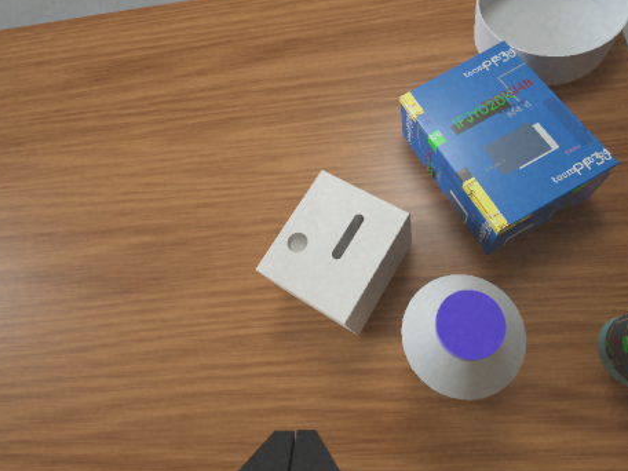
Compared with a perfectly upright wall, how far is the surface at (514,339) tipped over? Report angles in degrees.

around 35 deg

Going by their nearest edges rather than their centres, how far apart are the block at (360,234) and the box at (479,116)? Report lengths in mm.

around 44 millimeters

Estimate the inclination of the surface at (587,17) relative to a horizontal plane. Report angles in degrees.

around 0 deg

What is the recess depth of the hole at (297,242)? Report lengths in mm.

around 8 millimeters

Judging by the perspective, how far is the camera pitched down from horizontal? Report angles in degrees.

around 67 deg

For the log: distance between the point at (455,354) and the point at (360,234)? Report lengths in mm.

around 118 millimeters

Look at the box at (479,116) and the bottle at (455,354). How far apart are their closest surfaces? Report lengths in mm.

around 43 millimeters

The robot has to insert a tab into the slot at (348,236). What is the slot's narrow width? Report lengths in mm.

around 7 millimeters

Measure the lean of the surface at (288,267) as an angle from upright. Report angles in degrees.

around 90 deg

